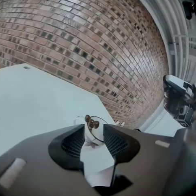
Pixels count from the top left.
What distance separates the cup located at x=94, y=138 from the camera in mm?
Approximately 110mm.
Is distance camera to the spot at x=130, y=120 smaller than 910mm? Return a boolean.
False
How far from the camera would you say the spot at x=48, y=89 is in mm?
Approximately 280mm.
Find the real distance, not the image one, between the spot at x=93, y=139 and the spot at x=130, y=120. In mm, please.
Approximately 1728mm.
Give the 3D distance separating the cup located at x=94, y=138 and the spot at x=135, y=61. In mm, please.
Approximately 893mm.
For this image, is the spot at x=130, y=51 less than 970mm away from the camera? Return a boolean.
True
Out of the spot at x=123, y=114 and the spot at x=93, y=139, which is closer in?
The spot at x=93, y=139.
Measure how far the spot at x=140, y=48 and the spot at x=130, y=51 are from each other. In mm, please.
Approximately 206mm.
